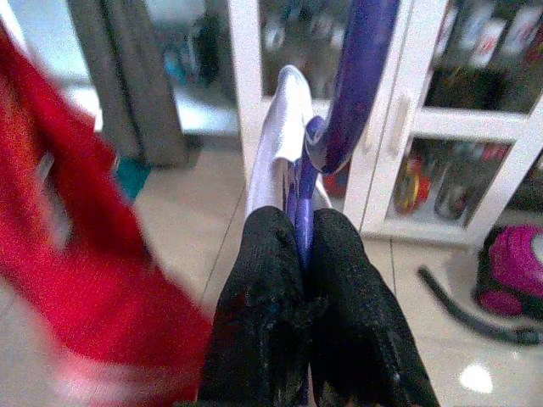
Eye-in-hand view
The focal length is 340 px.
Of the point at (349, 237) and the point at (417, 185), the more distant from the viewpoint is the point at (417, 185).
The distance of the point at (465, 253) from the point at (349, 237) is about 1.179 meters.
The point at (370, 310) has a depth from the camera of 0.059 meters.
The range from the camera to the point at (417, 201) is 0.980 meters.
The point at (527, 341) and the point at (135, 47) differ in depth, and the closer of them is the point at (527, 341).
The point at (465, 253) sits 1.077 meters from the camera.
